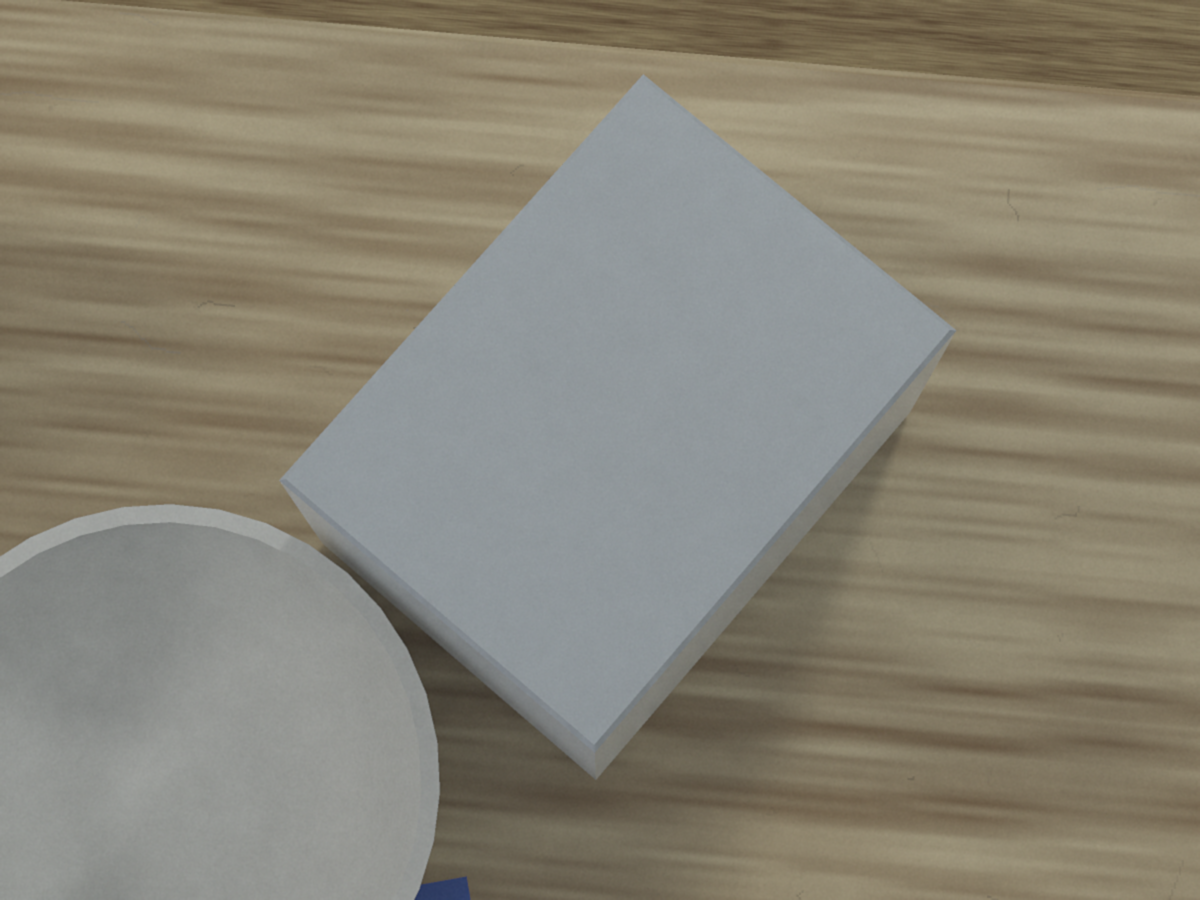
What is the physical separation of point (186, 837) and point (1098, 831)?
15.8 cm

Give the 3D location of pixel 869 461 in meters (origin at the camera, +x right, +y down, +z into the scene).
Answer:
(0.048, 0.002, 0.467)

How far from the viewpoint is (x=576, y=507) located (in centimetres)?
40.0

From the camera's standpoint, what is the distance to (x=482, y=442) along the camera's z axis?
15.81 inches

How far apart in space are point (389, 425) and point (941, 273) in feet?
0.399

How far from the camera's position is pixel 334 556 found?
1.522 ft

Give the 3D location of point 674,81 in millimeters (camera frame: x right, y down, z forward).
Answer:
(14, -68, 480)

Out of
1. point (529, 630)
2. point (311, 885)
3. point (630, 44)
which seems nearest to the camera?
point (529, 630)

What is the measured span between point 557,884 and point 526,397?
0.097 metres

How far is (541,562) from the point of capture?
398 mm

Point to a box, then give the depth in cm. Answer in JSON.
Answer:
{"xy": [618, 424], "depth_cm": 40.2}

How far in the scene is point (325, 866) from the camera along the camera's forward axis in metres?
0.447

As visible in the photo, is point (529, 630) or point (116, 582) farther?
point (116, 582)

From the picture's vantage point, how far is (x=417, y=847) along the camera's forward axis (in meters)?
0.424

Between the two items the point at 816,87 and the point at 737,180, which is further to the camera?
the point at 816,87

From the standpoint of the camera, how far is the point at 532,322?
0.405m

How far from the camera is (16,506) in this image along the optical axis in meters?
0.466

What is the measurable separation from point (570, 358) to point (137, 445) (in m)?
0.102
